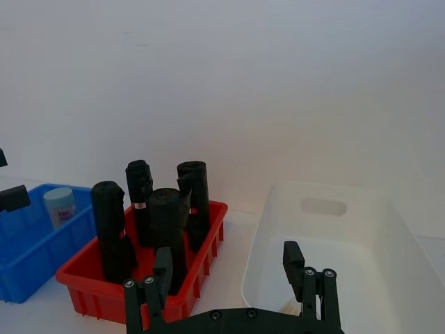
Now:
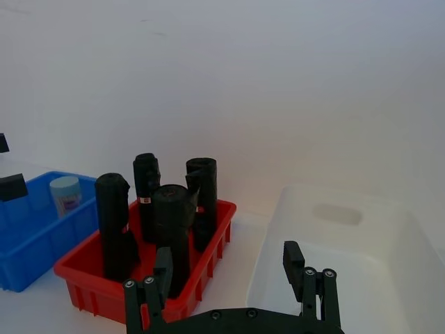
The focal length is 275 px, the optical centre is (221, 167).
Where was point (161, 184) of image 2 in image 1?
[154, 188]
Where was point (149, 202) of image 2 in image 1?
[143, 206]
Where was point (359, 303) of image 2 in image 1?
[347, 288]
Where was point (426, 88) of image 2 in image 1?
[396, 85]
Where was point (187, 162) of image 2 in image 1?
[178, 166]
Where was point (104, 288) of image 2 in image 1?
[106, 291]
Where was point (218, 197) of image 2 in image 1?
[210, 198]
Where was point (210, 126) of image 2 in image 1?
[198, 131]
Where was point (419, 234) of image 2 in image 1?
[397, 220]
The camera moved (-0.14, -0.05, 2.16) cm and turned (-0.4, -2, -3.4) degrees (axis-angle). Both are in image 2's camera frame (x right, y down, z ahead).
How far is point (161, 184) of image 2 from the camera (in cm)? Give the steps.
Match in image 1: (154, 188)
Lens distortion: small
Without the rotation = (154, 188) rotated by (0.4, 2, 3.4) degrees = (163, 182)
Disparity in x = 163 - 161 = 2 px, too small to triangulate
Depth by eye ~ 65.6 cm
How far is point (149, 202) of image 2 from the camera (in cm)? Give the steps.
Match in image 1: (143, 206)
Lens distortion: small
Without the rotation = (143, 206) rotated by (0.4, 2, 3.4) degrees = (151, 199)
Disparity in y = 199 - 202 = -3 px, too small to triangulate
Depth by eye ~ 45.5 cm
